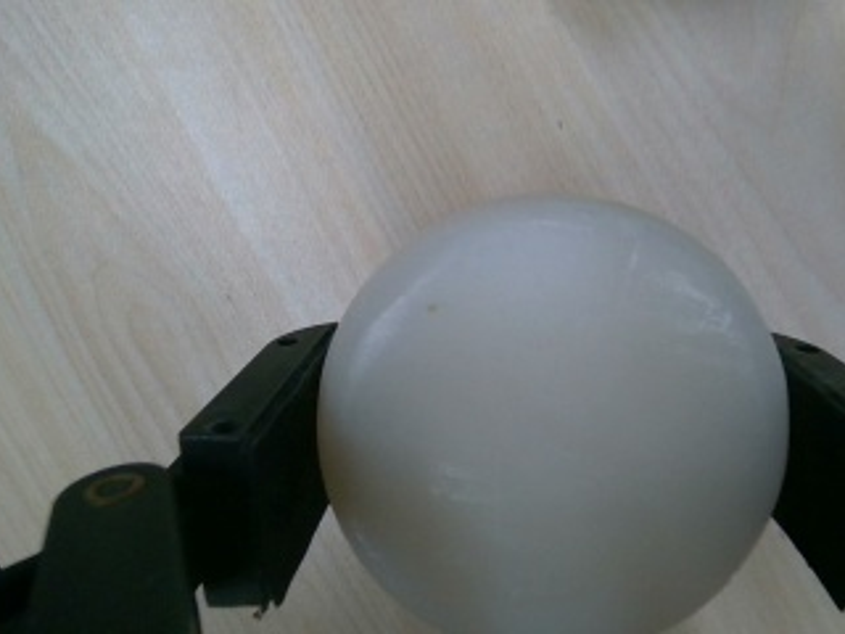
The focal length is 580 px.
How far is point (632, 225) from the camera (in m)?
0.073
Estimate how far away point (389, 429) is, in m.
0.074
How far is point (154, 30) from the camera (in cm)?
13.9
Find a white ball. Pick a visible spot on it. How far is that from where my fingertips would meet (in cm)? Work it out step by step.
Where the fingertips would meet: pixel (525, 350), depth ~ 11.2 cm
White ball: pixel (553, 426), depth ~ 7.1 cm
Forward = object depth - fingertip depth = 7.1 - 11.2 = -4.1 cm
Right of the fingertips ~ 0.0 cm
Down from the fingertips ~ 0.7 cm
Total distance = sqrt(forward**2 + right**2 + down**2) = sqrt((-4.1)**2 + 0.0**2 + 0.7**2) = 4.2 cm
